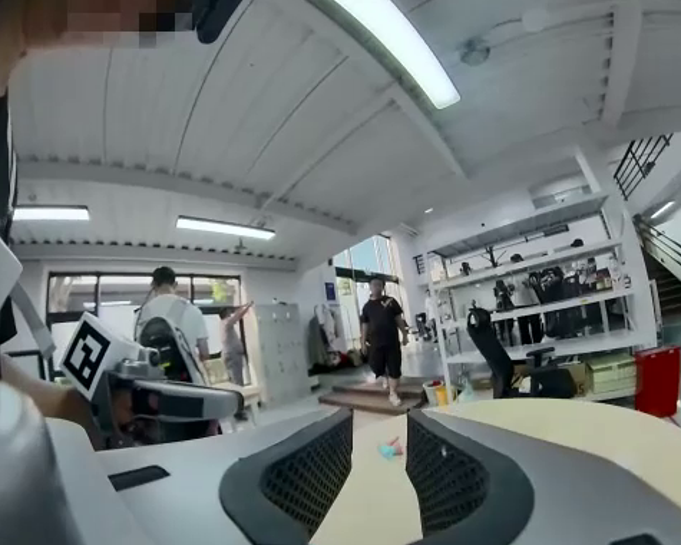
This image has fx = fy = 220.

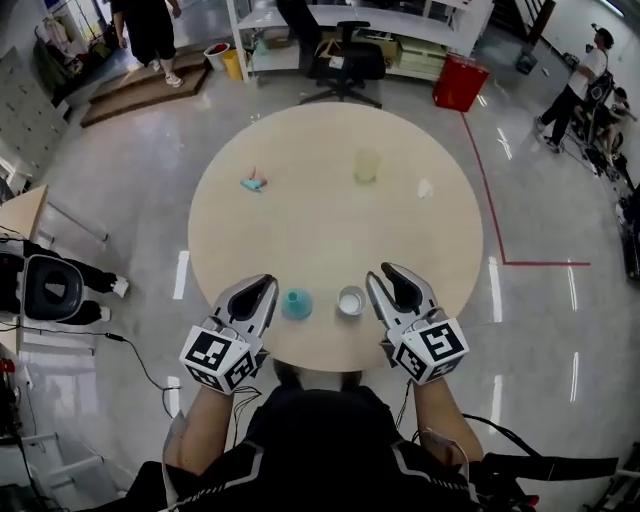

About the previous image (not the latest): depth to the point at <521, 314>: 1.5 metres
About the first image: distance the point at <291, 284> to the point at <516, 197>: 7.2 metres
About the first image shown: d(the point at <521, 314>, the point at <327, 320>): 3.9 metres
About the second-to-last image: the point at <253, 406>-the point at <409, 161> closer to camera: The point at <253, 406>
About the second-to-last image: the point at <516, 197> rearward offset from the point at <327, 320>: 0.7 metres
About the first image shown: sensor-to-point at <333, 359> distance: 4.6 metres
